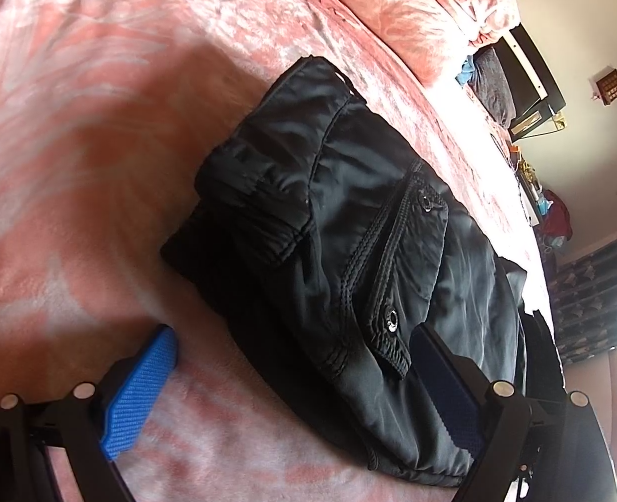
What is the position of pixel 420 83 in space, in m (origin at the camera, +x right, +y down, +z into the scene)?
(0.245, -0.355, 0.555)

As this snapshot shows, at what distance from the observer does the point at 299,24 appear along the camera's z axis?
0.284 m

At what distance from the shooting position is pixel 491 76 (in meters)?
1.285

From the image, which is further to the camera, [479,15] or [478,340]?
[479,15]

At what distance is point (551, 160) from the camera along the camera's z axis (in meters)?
1.726

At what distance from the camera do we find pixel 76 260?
0.288 feet

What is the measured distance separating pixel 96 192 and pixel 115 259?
0.097 ft

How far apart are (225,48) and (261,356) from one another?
0.205 meters

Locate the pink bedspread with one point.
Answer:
[43,99]

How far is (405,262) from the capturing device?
0.487 feet

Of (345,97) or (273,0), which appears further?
(273,0)

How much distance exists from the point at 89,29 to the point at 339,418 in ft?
0.810

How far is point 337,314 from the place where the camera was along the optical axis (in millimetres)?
106

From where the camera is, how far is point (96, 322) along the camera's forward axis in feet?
0.283

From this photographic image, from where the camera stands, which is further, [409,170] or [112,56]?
[409,170]

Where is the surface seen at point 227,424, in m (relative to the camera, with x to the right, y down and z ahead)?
(-0.030, 0.066, 0.101)

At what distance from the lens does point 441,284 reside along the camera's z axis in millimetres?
166

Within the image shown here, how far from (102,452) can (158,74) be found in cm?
17.5
